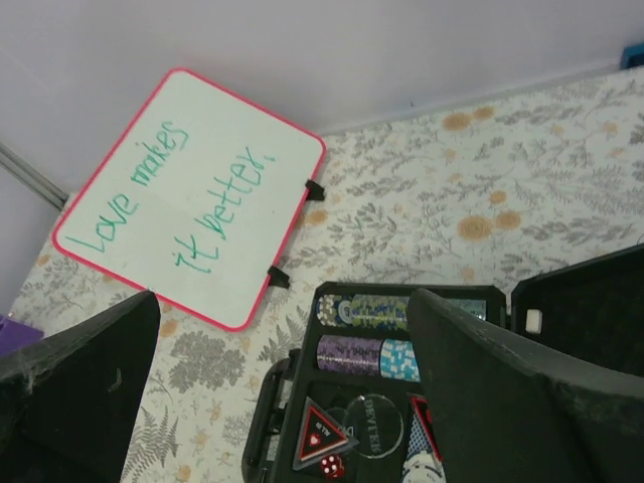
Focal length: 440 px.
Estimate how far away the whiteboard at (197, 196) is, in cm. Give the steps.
Real span ≈ 27.8 cm
Edge pixels: (108, 154), (287, 238)
Span in the image = √((287 - 108)² + (238 - 154)²) = 198 px
Distance from the camera = focal length · real span / span in the image = 440 · 27.8 / 198 = 61.8 cm
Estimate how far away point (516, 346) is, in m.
0.097
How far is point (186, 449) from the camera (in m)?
0.539
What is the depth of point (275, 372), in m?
0.521
